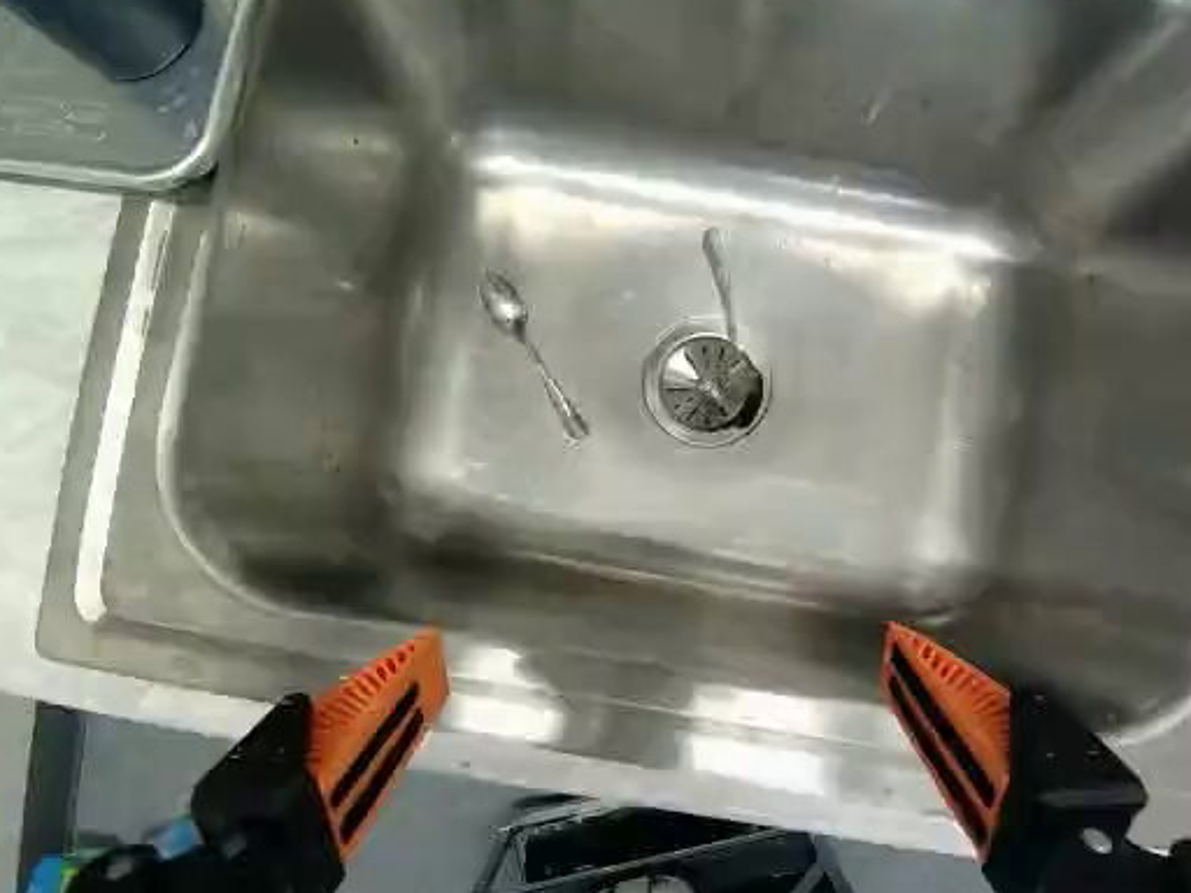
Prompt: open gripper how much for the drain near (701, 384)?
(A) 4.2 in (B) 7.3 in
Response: (A) 4.2 in

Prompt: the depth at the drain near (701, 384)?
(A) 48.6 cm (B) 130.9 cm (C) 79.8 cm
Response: (A) 48.6 cm

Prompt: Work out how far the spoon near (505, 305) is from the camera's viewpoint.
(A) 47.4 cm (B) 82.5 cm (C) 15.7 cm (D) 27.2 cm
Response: (A) 47.4 cm

